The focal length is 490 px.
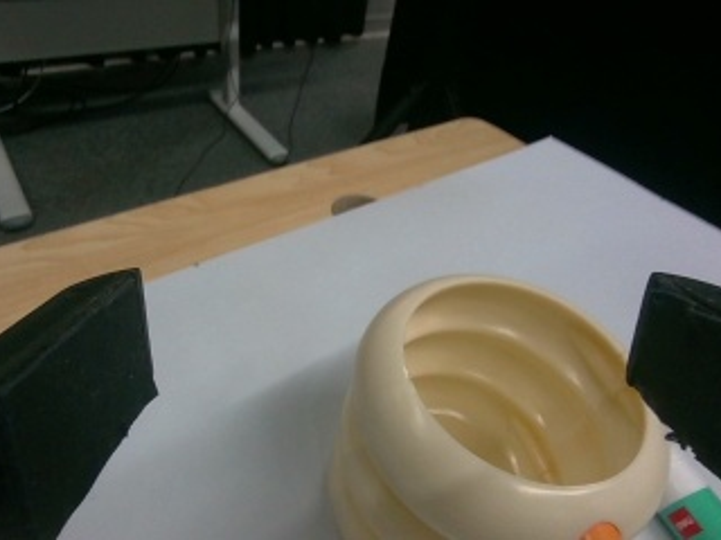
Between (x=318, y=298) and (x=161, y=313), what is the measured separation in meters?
0.092

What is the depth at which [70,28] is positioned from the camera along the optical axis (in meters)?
1.344

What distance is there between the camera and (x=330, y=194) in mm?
420

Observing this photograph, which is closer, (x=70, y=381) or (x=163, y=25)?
(x=70, y=381)

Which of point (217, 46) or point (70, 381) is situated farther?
point (217, 46)

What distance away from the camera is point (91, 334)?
0.226 feet

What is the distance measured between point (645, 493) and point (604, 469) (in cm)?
2.9

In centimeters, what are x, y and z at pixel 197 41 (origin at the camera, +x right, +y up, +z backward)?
(-53.8, 75.3, -158.7)

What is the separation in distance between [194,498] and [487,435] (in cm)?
13.4

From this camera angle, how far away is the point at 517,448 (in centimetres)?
22.1

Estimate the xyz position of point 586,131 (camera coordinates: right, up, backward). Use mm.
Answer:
(430, 264, -943)

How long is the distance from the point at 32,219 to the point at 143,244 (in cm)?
108.1

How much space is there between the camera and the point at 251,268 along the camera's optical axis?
0.311 m

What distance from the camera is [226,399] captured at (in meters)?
0.241

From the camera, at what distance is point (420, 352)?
211 mm

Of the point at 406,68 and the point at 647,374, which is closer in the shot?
the point at 647,374

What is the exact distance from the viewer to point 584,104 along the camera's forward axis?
93.7cm
